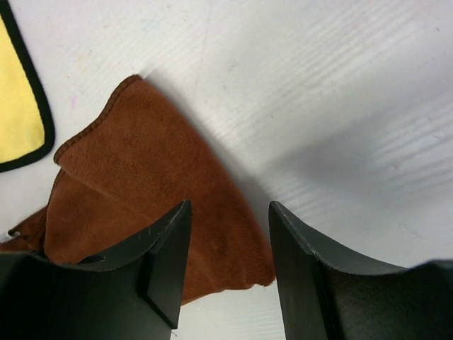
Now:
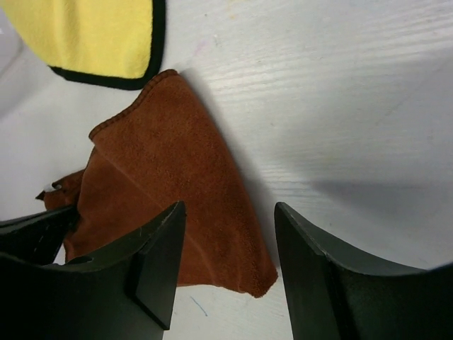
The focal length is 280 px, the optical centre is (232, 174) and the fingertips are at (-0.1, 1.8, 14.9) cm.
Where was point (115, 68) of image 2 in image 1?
[22, 147]
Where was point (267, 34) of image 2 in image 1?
[108, 71]
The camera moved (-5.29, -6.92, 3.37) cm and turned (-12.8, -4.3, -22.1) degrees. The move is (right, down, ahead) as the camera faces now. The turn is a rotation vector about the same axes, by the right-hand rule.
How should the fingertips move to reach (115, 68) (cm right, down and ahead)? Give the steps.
Same point in image 1: (22, 147)
Lens distortion: small
Without the rotation = (22, 147) rotated by (12.8, 4.3, 22.1) degrees = (76, 9)
Disparity in y = 9 - 68 = -59 px
Pixels from centre = 9 - 174 = -165 px
Depth = (focal length * move down - pixels from centre * move ahead) / disparity = (280 * (-6.92) - (-165) * 3.37) / (-59) = (-1937.6 - (-556.05)) / (-59) = -1381.55 / (-59) = 23.4 cm
Right of the camera ~ -9.9 cm
Down from the camera ~ -9.0 cm
Offset = (right, down, depth) - fingertips = (-9.9, -9.0, 23.4) - (-0.1, 1.8, 14.9) = (-9.8, -10.8, 8.5) cm
Would the fingertips close on that exact spot? no
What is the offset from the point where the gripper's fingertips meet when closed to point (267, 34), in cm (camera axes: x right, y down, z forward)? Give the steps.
Same point in image 1: (108, 71)
Lens distortion: small
Without the rotation = (108, 71) rotated by (12.8, 4.3, 22.1) degrees = (182, -44)
Disparity in x = 182 - 267 = -85 px
Pixels from centre = 182 - 232 = -50 px
Depth = (focal length * move right - pixels from centre * move ahead) / disparity = (280 * (-5.29) - (-50) * 3.37) / (-85) = (-1481.2 - (-168.5)) / (-85) = -1312.7 / (-85) = 15.4 cm
Right of the camera = (x - centre x) * depth / focal length = (267 - 232) * 15.4 / 280 = 1.9 cm
Down from the camera = (y - centre y) * depth / focal length = (34 - 174) * 15.4 / 280 = -7.7 cm
Offset = (right, down, depth) - fingertips = (1.9, -7.7, 15.4) - (-0.1, 1.8, 14.9) = (2.0, -9.5, 0.5) cm
Would the fingertips close on that exact spot? no
